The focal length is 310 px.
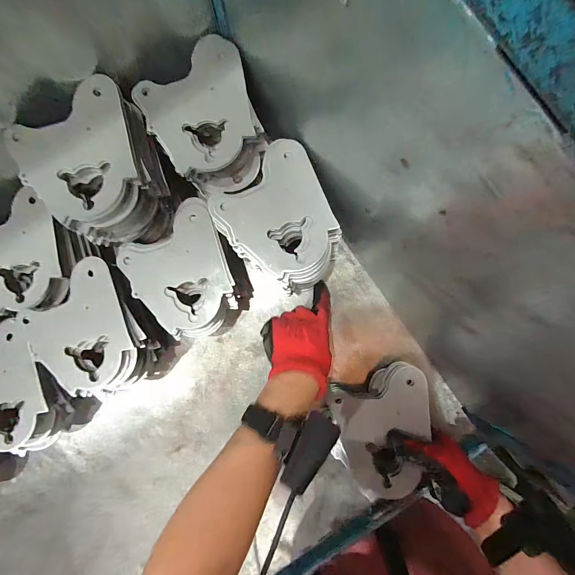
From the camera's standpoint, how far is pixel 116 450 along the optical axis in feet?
1.518

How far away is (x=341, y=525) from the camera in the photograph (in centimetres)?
45.2

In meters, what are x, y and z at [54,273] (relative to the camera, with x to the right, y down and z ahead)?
(-0.292, -0.018, 0.387)

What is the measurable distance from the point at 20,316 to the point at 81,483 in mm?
273

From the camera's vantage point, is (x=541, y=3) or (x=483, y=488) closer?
(x=541, y=3)

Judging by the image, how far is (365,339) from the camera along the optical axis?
47.0cm

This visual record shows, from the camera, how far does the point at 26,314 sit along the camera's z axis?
38.5cm

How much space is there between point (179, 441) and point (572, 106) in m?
0.533

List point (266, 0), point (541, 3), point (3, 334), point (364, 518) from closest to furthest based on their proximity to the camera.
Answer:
point (541, 3)
point (266, 0)
point (3, 334)
point (364, 518)

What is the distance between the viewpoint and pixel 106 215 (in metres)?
0.335

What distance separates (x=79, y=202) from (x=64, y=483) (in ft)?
1.408

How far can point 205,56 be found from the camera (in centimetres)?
36.4

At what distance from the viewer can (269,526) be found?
456 millimetres

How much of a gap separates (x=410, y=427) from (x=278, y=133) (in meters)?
0.417

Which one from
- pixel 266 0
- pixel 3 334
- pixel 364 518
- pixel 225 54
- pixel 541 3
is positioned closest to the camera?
pixel 541 3

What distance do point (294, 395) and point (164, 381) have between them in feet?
0.765

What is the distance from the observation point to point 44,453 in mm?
458

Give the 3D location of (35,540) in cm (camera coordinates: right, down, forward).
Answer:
(-39.5, 39.6, 48.3)

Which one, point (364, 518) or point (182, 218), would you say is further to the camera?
point (364, 518)

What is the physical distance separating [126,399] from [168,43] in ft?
1.554

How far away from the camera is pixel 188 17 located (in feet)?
1.129

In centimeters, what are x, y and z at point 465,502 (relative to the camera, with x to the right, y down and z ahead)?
(20.2, 24.4, 35.0)
